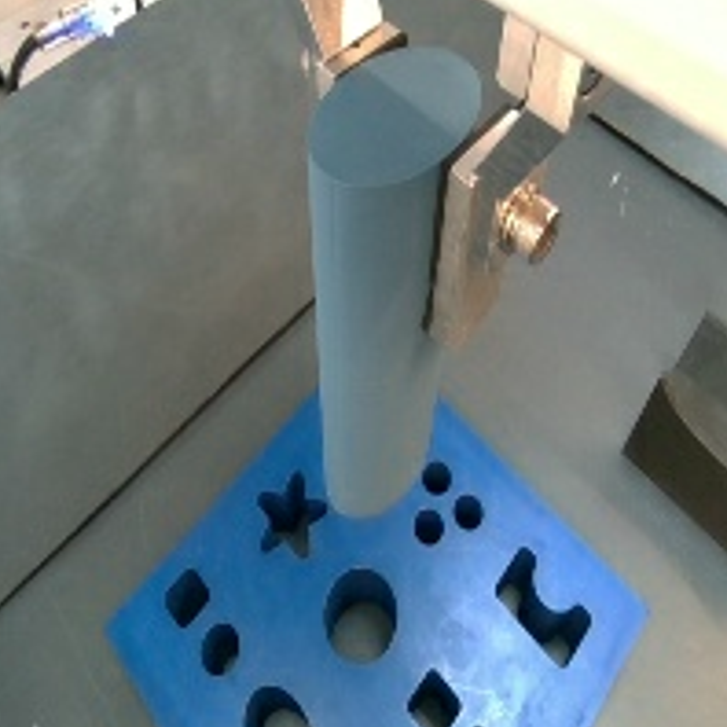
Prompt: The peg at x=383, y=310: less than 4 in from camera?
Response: No.

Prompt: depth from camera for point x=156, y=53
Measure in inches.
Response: Point x=156, y=53 sits about 16.7 in away.

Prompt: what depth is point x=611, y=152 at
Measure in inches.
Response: The depth is 22.8 in.

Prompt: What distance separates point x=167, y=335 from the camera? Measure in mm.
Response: Its depth is about 439 mm.

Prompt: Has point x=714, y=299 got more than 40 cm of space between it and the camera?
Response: Yes.

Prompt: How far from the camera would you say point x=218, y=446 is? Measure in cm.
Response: 44.9 cm.

